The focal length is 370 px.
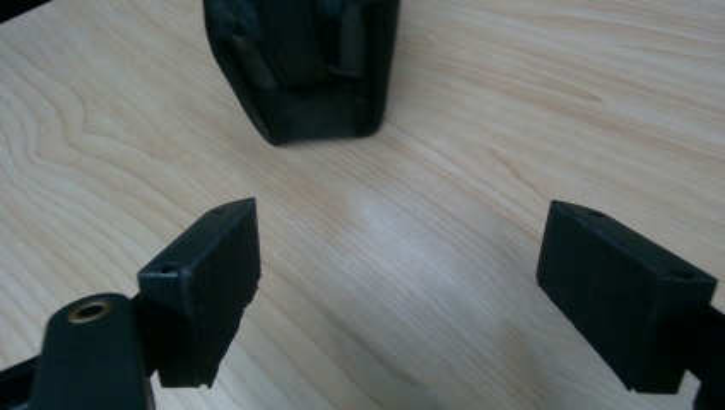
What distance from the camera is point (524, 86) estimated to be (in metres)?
0.186

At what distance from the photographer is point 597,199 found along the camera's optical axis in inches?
5.64

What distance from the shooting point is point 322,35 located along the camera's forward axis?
0.436 feet

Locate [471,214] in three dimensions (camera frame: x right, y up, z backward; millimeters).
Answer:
(43, -4, -146)

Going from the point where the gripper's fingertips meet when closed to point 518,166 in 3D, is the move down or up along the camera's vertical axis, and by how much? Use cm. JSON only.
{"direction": "up", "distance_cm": 2.3}

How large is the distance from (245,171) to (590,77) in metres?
0.175

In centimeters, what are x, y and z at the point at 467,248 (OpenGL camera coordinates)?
(3.9, -1.6, -13.7)

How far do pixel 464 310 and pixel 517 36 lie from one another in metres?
0.166

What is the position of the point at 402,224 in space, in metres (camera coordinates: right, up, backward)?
(0.016, -0.008, -0.146)

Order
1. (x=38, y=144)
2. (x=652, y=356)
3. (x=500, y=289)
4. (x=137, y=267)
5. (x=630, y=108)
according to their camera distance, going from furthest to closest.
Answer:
(x=38, y=144)
(x=630, y=108)
(x=137, y=267)
(x=500, y=289)
(x=652, y=356)

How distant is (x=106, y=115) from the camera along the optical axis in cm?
21.2

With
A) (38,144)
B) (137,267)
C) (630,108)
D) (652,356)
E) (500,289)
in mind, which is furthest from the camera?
(38,144)

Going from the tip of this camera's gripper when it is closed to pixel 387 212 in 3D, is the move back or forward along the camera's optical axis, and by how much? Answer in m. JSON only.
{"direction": "forward", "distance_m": 0.038}

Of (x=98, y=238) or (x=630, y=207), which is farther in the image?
(x=98, y=238)

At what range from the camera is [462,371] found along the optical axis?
4.45 inches

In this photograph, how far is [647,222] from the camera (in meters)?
0.135

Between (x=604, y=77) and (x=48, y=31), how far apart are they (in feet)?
1.247

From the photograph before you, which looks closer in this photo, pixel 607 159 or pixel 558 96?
pixel 607 159

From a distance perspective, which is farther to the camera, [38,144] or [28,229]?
[38,144]

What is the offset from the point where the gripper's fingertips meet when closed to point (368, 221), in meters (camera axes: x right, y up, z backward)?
(-0.006, 0.000, -0.037)

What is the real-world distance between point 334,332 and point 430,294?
3.5 cm

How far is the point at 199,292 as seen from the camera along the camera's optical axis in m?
0.067

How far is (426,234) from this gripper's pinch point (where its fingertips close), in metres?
0.034

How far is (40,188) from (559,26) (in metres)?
0.291

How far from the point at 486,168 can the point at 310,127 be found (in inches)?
3.14

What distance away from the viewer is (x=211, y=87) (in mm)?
216

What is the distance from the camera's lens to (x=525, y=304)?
0.123m
